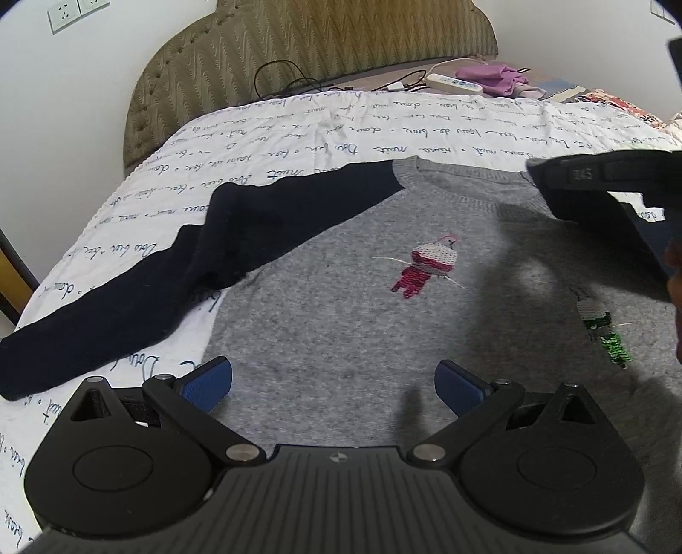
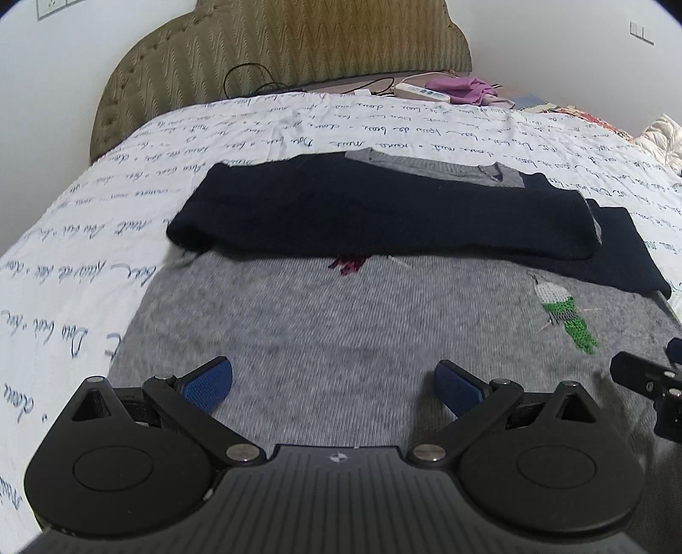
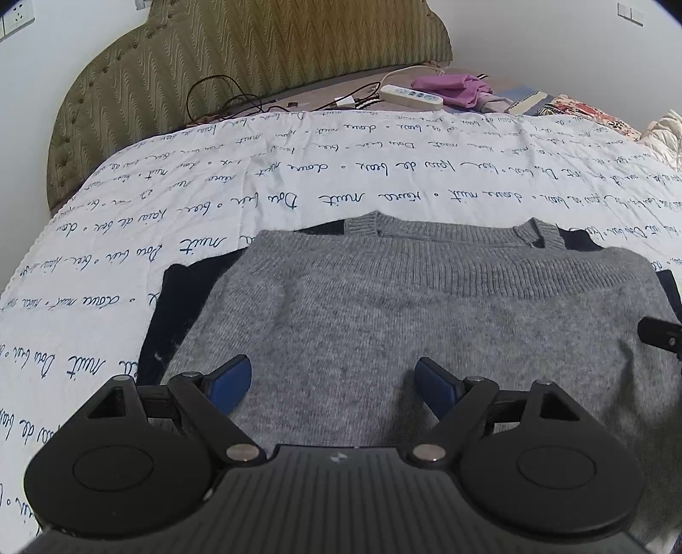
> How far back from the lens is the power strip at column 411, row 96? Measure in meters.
0.700 m
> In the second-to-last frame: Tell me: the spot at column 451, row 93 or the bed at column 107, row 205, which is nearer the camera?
The bed at column 107, row 205
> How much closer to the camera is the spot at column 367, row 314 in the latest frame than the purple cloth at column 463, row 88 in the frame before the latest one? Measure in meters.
0.626 m
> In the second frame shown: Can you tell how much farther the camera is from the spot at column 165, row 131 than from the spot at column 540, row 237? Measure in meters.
0.270 m
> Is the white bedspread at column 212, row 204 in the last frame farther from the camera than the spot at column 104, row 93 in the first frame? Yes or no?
No
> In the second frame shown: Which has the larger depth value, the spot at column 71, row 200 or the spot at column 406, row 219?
The spot at column 71, row 200
